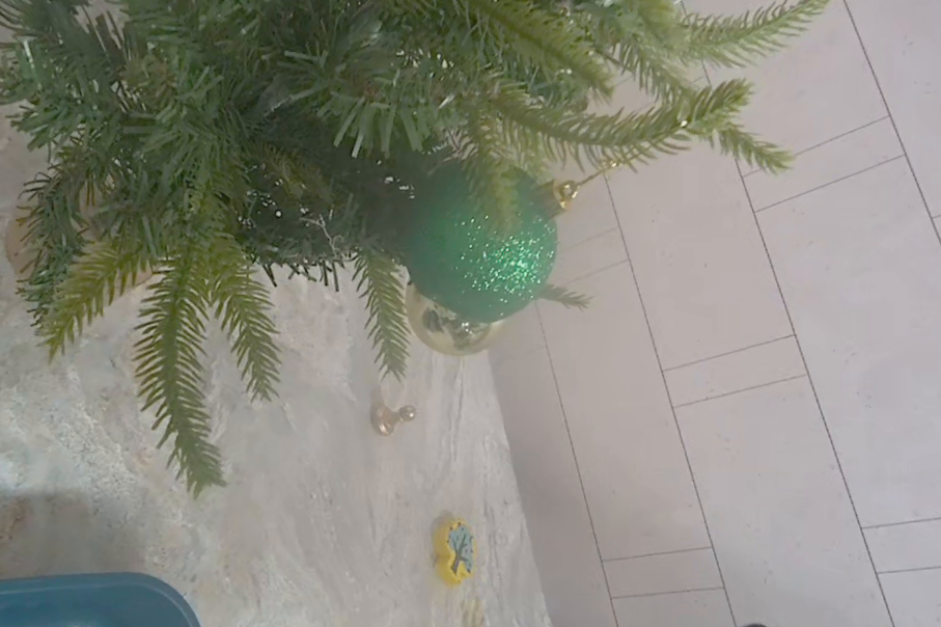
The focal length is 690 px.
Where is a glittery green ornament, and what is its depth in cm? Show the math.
Position in the image: (478, 266)
Opposite edges: (405, 238), (555, 252)
Size in pixels = √((555 − 405)² + (252 − 238)²) = 151 px
Physical size ≈ 5.4 cm
Depth = focal length × physical size ÷ size in pixels = 690 × 5.4 ÷ 151 = 24.7 cm
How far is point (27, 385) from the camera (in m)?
0.392
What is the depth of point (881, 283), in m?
0.636
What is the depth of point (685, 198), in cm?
74.1
